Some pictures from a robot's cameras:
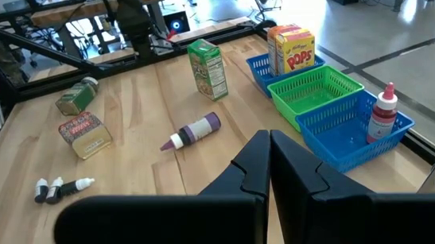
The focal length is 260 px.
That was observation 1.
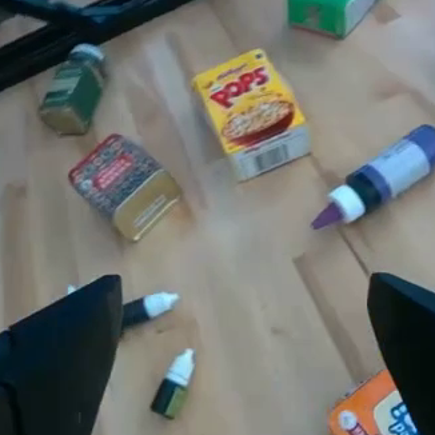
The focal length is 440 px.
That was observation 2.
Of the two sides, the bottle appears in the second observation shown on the right.
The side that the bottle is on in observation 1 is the right.
